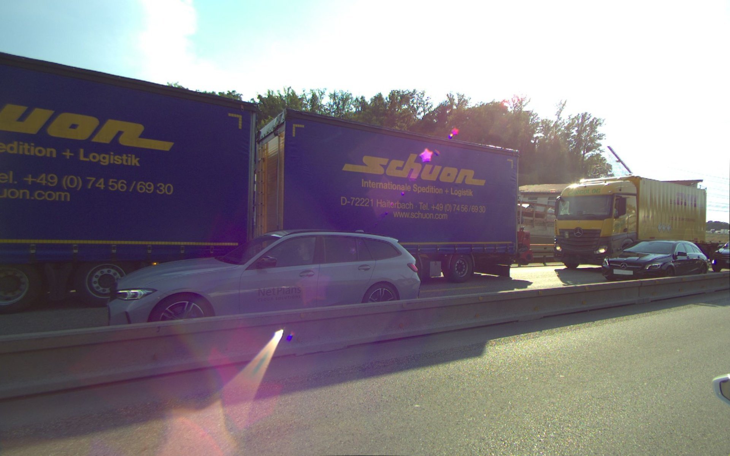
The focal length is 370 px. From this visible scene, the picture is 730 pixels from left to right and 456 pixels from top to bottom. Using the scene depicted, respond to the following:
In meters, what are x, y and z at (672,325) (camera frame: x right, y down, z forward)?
(5.04, 1.51, 6.20)

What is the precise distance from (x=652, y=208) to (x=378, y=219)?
48.2 ft

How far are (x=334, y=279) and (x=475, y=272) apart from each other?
28.6 ft

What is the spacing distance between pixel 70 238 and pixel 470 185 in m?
9.57

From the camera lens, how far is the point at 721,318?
22.7 ft

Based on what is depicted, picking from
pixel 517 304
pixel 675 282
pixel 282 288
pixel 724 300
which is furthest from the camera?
pixel 675 282

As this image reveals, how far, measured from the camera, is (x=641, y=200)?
16457mm

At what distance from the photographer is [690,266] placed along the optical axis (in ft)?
40.7

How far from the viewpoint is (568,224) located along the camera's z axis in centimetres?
1616

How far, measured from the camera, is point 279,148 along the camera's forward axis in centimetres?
857

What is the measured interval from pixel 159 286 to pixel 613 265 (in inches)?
512

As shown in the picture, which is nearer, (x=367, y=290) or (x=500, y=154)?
(x=367, y=290)

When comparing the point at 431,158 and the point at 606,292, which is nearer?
the point at 606,292

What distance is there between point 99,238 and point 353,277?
459cm

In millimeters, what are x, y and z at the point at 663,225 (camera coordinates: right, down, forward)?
(13858, -240, 17567)

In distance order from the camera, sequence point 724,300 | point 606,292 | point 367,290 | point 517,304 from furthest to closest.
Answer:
point 724,300 → point 606,292 → point 517,304 → point 367,290

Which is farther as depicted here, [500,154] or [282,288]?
[500,154]

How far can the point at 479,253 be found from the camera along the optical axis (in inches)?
468

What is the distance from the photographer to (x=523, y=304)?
6.69 meters

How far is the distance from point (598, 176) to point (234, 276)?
17176 mm

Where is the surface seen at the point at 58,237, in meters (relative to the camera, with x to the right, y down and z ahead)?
(-5.17, 0.11, 6.25)

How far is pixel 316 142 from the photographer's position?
861 centimetres

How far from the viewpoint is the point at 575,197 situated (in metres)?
17.9
